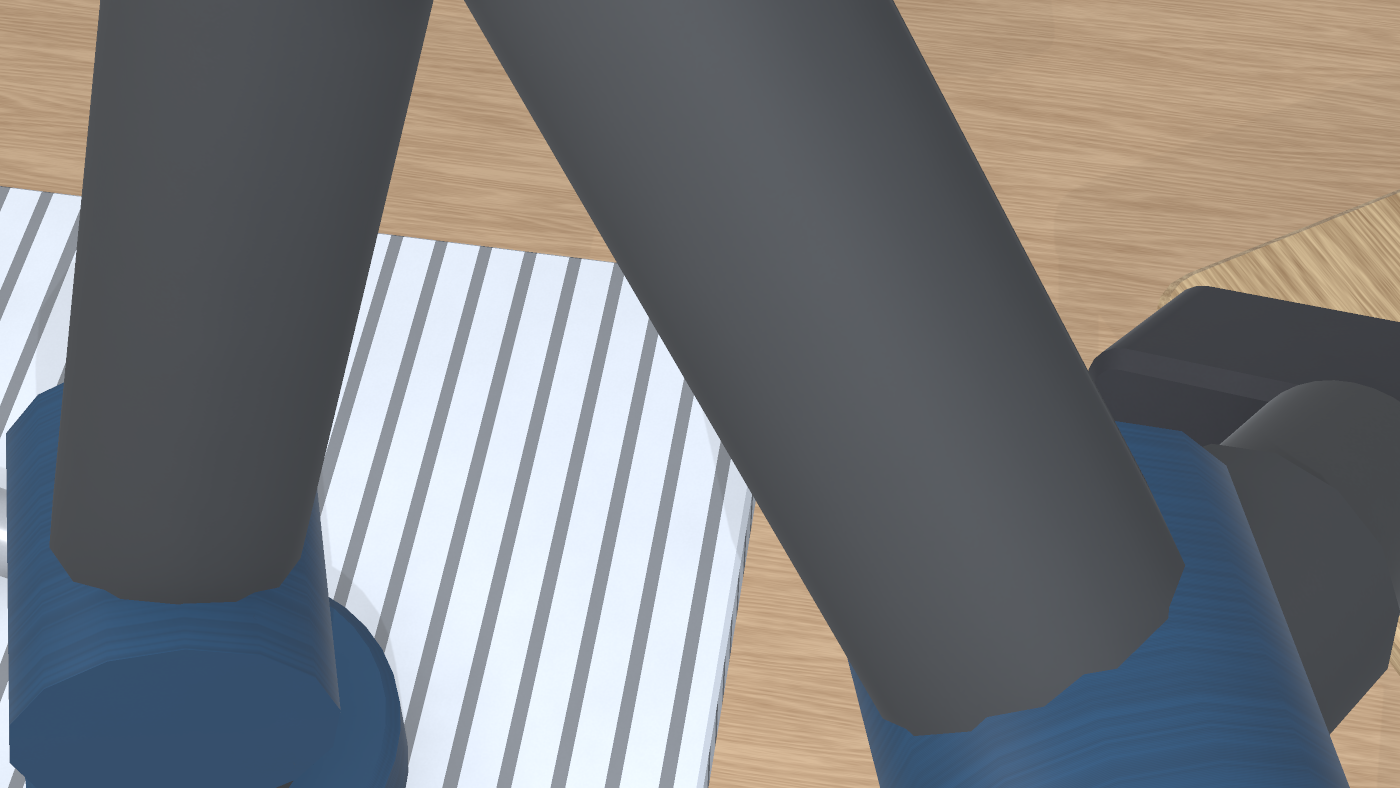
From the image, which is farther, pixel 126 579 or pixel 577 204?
pixel 577 204

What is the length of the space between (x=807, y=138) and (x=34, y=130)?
6.120 feet

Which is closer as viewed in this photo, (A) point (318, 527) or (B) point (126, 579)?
(B) point (126, 579)

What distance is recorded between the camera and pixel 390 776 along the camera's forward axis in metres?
0.698

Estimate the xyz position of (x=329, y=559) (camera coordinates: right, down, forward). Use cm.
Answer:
(-12.2, 5.4, 77.7)

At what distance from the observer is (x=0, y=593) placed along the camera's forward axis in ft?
2.520

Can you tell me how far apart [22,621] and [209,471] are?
0.304 ft

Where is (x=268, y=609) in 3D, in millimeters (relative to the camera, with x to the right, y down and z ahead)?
(-110, 55, 601)

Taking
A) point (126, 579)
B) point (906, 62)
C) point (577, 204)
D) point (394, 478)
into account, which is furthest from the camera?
point (577, 204)

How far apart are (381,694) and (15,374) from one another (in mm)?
206

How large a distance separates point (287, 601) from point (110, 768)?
6.7cm

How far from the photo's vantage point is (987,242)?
1.341 feet

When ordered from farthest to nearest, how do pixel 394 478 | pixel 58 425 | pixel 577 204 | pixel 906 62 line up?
1. pixel 577 204
2. pixel 394 478
3. pixel 58 425
4. pixel 906 62

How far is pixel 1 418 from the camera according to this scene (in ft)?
2.656

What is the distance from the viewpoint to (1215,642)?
426mm

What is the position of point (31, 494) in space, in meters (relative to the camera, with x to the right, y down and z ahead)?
(-0.176, 0.026, 0.622)

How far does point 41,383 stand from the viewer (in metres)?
0.819

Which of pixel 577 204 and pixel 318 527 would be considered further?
pixel 577 204

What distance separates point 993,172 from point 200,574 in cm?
160.6

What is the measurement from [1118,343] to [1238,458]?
9.2 centimetres

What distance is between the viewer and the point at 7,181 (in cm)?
210.0

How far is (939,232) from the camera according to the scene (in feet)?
1.314

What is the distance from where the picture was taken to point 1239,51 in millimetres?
2215
